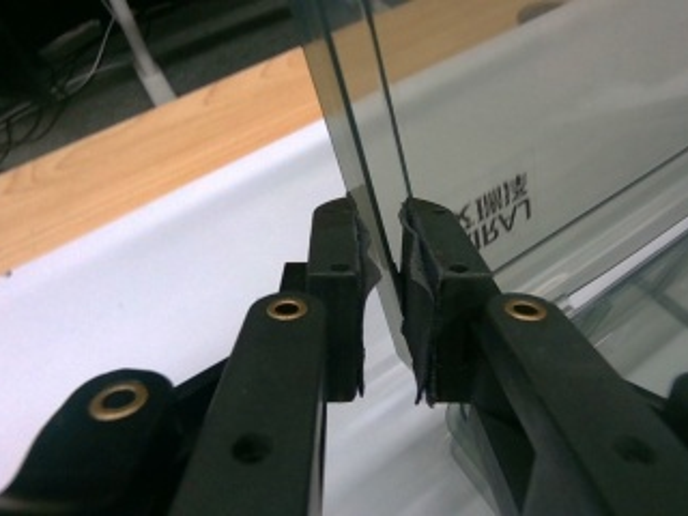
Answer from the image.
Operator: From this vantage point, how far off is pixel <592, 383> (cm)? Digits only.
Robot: 6.1
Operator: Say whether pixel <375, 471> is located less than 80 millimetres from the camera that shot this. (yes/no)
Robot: No.
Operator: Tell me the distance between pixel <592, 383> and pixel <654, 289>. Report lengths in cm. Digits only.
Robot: 13.1
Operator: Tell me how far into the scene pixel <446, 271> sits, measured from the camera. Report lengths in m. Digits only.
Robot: 0.083
